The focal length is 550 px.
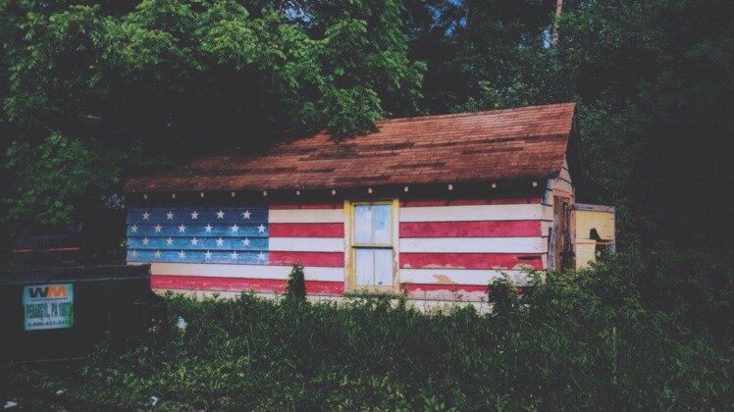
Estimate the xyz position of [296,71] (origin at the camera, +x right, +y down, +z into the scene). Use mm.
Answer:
(-1648, -3169, 13023)

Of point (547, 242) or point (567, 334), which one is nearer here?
point (567, 334)

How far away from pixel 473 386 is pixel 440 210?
4.12m

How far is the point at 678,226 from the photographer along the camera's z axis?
13.7 metres

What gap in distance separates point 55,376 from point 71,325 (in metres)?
0.66

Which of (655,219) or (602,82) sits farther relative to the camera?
(602,82)

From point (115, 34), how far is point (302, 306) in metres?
6.57

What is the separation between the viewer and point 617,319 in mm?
7664

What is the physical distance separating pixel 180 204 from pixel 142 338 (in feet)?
16.0

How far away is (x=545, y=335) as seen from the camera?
7.06 meters

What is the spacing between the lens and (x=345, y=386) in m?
6.11

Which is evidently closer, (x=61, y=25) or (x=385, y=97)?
(x=61, y=25)

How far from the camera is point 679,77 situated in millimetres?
15977

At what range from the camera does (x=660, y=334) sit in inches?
276

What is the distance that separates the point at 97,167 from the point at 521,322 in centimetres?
909

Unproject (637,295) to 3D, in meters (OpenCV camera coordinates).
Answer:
(3.94, 1.31, 8.07)

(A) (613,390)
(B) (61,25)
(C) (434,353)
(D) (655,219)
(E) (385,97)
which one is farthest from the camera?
(E) (385,97)

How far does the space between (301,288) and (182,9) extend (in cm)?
625

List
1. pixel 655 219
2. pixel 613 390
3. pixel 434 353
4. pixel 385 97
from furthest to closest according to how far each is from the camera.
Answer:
pixel 385 97, pixel 655 219, pixel 434 353, pixel 613 390

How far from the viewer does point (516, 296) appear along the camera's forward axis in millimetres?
8539

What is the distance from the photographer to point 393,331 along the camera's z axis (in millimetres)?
7309

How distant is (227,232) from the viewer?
36.4 ft

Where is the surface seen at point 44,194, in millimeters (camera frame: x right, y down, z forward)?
(-6741, -236, 11594)
